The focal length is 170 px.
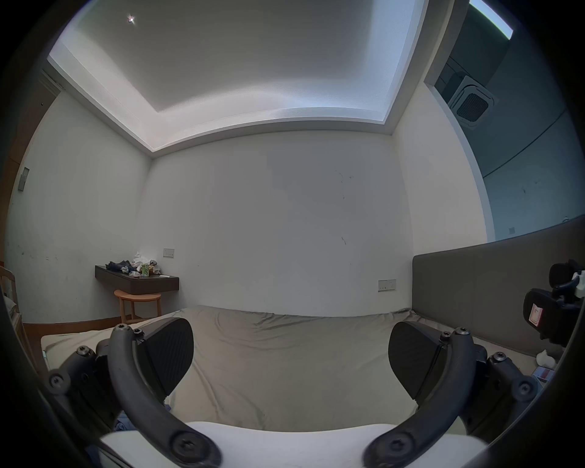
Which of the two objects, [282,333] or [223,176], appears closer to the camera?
[282,333]

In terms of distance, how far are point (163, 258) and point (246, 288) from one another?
3.534 feet

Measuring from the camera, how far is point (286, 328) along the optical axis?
106.0cm

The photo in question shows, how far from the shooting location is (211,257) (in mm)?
1533

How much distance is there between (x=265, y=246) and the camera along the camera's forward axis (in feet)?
4.919

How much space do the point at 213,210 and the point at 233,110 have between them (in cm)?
126.6

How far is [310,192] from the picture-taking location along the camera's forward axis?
1546mm

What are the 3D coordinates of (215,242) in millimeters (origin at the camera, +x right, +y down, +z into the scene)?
(-740, 71, 1554)

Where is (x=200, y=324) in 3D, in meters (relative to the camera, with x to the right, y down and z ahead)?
(-0.633, 0.611, 0.976)

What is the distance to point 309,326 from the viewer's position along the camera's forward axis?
3.646ft

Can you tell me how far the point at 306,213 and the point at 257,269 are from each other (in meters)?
0.652

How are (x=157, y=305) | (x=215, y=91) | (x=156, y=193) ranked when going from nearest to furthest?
(x=157, y=305) < (x=215, y=91) < (x=156, y=193)

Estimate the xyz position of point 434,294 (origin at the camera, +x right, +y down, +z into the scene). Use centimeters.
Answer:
(101.5, 42.7, 92.5)

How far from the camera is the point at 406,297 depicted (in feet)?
4.207

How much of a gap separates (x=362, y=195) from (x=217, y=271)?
1.521 m

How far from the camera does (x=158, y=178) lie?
5.913 feet

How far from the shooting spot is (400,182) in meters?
1.475

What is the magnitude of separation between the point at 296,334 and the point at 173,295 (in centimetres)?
141.4

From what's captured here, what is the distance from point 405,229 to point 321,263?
0.852 metres

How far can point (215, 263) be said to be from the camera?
151.9cm

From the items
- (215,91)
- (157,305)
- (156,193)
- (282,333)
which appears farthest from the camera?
(156,193)

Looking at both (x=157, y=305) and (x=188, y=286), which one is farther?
(x=188, y=286)
